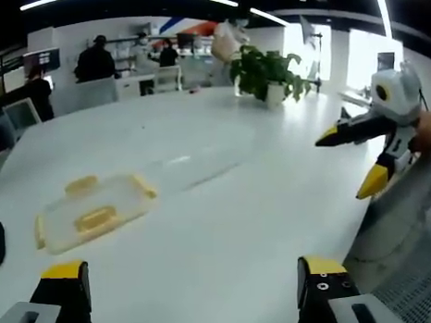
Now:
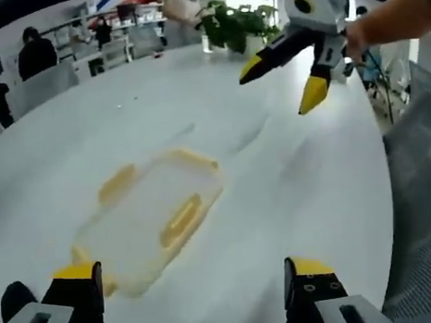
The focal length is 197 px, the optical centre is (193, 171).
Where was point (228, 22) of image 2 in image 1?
[253, 68]
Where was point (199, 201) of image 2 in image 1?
[113, 213]
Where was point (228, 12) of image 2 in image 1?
[257, 58]
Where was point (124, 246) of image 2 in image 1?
[64, 226]
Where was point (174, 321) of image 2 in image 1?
hidden
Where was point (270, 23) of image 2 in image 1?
[295, 73]
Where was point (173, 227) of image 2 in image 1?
[85, 220]
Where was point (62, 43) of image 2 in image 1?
[121, 57]
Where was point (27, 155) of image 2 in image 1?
[47, 148]
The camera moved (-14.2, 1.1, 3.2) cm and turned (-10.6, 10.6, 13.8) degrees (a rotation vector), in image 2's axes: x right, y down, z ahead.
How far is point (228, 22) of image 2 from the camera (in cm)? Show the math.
Match in image 1: (253, 68)
Lens distortion: too large to triangulate
Depth by eye ≈ 61.9 cm
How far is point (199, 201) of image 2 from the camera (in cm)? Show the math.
Match in image 1: (113, 213)
Lens distortion: too large to triangulate
Depth by eye ≈ 19.2 cm
